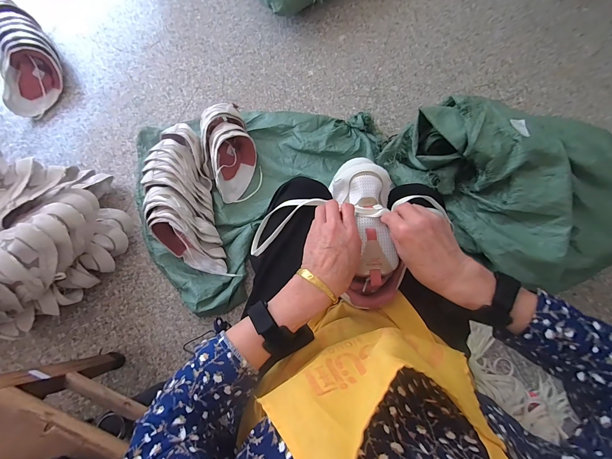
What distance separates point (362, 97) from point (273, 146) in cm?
40.8

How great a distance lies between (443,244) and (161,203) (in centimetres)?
73.4

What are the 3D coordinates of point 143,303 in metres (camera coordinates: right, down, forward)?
(-0.498, 0.228, 0.893)

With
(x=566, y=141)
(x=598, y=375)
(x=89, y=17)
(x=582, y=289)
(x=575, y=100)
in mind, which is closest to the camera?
(x=598, y=375)

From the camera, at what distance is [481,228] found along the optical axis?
81.9 centimetres

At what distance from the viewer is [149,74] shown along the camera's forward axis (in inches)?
45.65

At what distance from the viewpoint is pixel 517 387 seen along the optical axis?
718 mm

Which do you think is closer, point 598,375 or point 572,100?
point 598,375

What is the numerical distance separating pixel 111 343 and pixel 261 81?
1.04 metres

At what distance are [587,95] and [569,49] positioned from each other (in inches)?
8.05

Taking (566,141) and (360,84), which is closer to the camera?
(566,141)

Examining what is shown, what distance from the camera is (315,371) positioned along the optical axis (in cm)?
32.2

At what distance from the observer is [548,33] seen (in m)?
1.15

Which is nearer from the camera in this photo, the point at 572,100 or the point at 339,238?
the point at 339,238

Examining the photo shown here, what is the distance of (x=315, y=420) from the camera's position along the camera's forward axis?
0.27 m

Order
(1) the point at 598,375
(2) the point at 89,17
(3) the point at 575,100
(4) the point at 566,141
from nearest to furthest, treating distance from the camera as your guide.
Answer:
(1) the point at 598,375 < (4) the point at 566,141 < (3) the point at 575,100 < (2) the point at 89,17

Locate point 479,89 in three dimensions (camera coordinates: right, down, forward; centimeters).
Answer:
(66.7, -53.8, 112.0)

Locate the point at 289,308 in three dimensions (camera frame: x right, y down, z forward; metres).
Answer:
(-0.020, 0.095, 0.350)

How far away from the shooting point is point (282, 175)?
982 mm

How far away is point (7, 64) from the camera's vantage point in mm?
1043

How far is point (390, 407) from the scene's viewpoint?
0.28 metres

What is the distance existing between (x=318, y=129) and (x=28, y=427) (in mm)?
1002

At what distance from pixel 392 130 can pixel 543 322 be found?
2.925 ft
